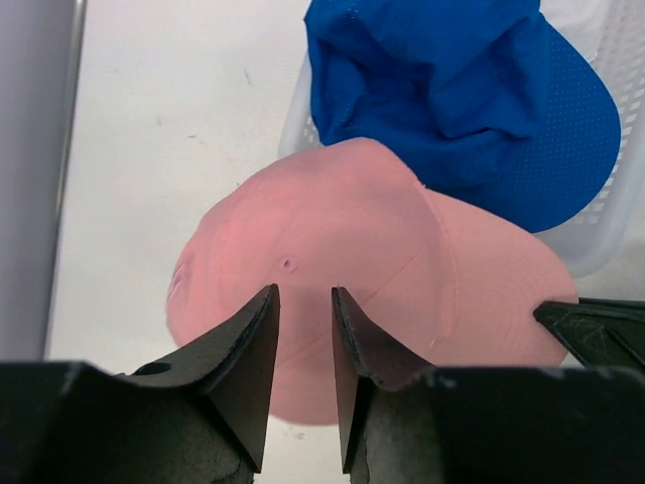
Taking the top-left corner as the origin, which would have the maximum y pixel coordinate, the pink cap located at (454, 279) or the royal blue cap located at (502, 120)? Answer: The pink cap.
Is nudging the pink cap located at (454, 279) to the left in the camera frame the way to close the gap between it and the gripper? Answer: Yes.
